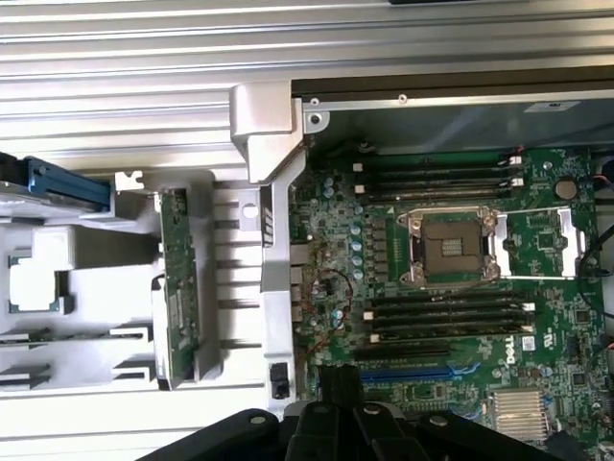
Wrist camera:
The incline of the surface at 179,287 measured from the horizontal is 85 degrees.
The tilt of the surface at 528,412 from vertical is 86 degrees.
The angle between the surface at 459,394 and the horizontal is 1 degree.
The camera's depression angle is 87 degrees.
